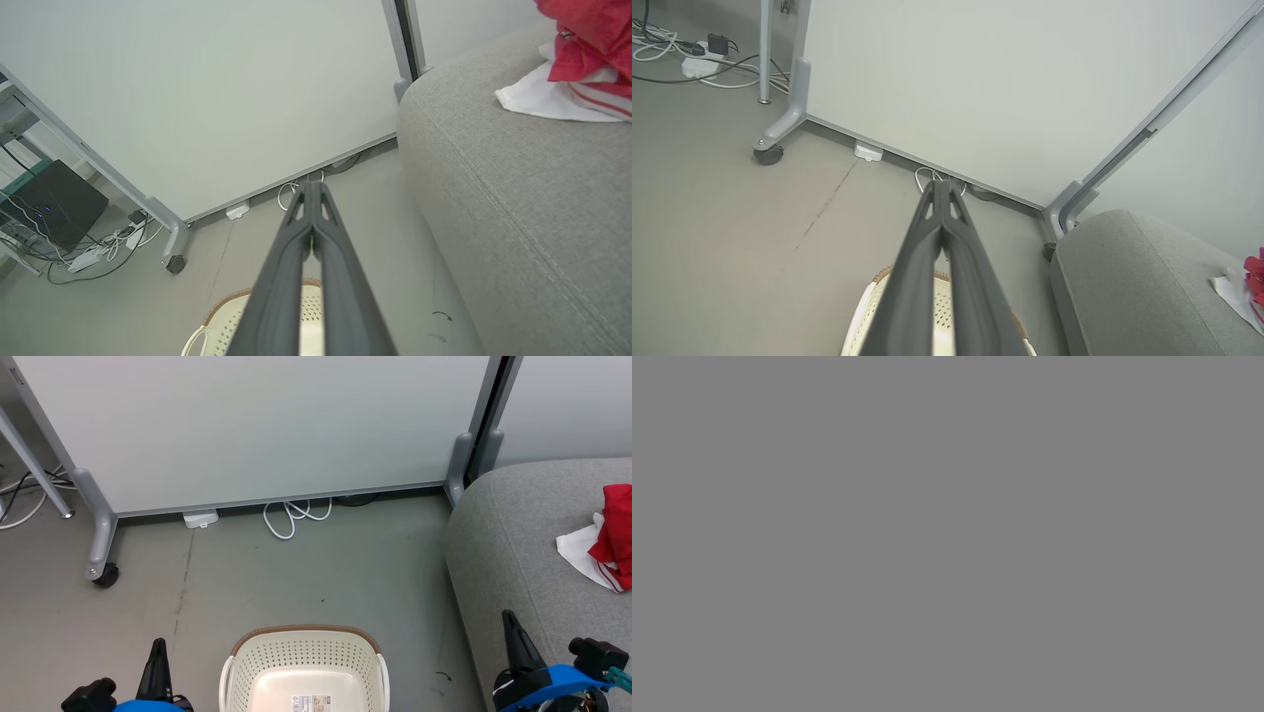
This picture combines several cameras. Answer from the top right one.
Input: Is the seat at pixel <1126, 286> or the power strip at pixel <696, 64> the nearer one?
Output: seat
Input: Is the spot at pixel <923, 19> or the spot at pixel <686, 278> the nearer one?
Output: spot at pixel <686, 278>
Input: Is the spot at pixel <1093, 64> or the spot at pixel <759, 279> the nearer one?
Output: spot at pixel <759, 279>
